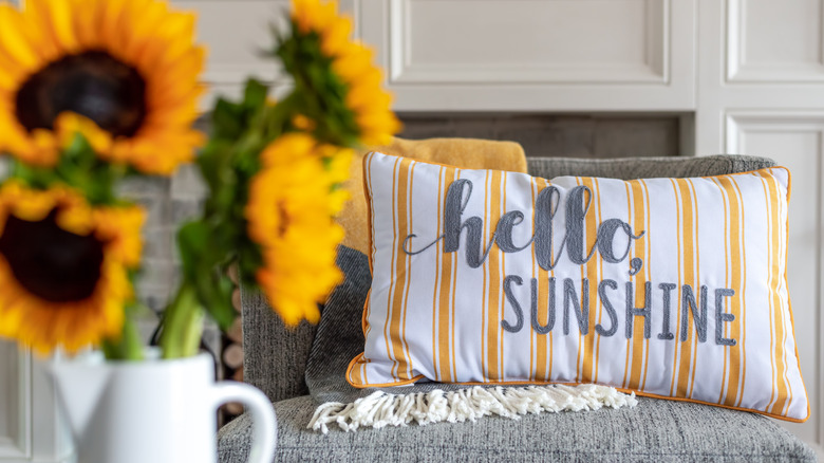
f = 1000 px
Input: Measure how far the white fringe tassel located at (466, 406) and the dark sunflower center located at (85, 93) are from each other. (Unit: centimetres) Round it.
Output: 81 centimetres
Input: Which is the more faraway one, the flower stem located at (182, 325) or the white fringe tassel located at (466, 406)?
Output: the white fringe tassel
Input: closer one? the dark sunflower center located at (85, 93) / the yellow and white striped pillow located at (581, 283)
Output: the dark sunflower center
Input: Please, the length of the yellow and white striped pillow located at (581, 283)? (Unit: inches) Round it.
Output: 23 inches
